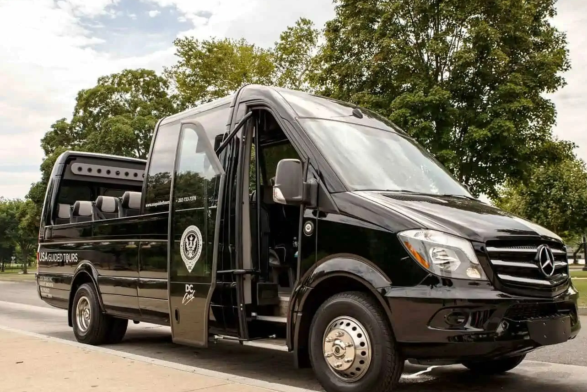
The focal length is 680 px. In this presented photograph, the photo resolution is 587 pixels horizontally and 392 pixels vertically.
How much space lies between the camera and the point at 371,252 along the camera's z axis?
5.16m

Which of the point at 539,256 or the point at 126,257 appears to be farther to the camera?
the point at 126,257

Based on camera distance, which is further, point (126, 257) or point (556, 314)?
point (126, 257)

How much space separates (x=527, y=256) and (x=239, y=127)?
2.93 m

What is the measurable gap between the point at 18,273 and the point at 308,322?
207 ft

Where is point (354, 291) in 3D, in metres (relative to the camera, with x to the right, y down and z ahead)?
(0.48, 0.75, 5.34)

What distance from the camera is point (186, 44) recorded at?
33966mm

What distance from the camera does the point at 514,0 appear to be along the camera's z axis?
66.6 ft

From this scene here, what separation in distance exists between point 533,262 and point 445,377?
1.96 metres

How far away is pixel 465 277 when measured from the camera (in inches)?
191

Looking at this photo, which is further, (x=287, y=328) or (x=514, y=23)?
(x=514, y=23)

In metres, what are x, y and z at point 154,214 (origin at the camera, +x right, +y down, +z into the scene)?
(-1.59, 0.21, 7.71)

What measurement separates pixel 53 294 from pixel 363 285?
648 centimetres

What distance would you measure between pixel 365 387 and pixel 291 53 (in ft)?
91.3

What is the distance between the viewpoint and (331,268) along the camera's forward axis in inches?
211

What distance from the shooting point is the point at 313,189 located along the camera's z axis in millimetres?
5685

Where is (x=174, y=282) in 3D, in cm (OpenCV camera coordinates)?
(-128, 93, 724)

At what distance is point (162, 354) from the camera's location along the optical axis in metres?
8.46

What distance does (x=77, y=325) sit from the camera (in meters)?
9.31

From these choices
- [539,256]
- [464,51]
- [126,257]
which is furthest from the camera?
[464,51]

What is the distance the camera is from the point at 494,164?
66.3ft

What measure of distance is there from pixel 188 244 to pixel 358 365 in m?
2.59

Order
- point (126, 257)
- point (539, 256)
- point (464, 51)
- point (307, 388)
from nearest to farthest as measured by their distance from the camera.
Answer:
point (539, 256) < point (307, 388) < point (126, 257) < point (464, 51)
